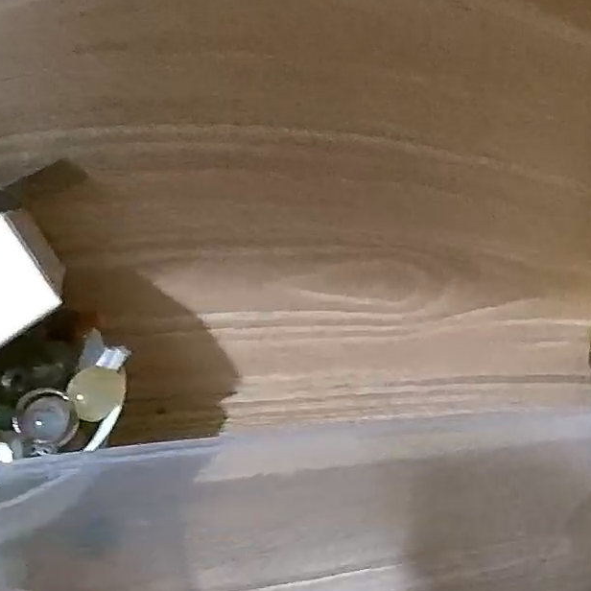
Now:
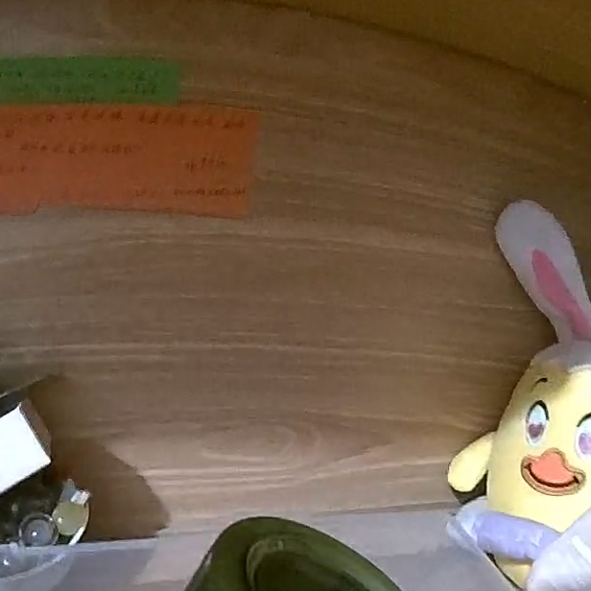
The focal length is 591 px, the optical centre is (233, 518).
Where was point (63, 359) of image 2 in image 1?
[84, 149]
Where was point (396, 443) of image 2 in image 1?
[542, 298]
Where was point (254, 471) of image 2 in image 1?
[362, 321]
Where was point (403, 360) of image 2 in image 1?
[565, 189]
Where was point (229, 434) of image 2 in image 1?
[332, 266]
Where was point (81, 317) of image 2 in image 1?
[111, 85]
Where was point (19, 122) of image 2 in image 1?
out of view
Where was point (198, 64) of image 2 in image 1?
out of view
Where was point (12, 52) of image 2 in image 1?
out of view
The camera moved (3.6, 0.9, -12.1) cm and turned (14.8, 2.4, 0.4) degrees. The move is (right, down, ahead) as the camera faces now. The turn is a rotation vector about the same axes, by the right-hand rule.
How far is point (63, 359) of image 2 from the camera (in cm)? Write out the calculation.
Same point in image 1: (84, 149)
Lens distortion: too large to triangulate
Depth by eye ≈ 33.2 cm
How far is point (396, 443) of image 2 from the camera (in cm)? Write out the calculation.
Same point in image 1: (542, 298)
Lens distortion: too large to triangulate
Depth by eye ≈ 42.8 cm
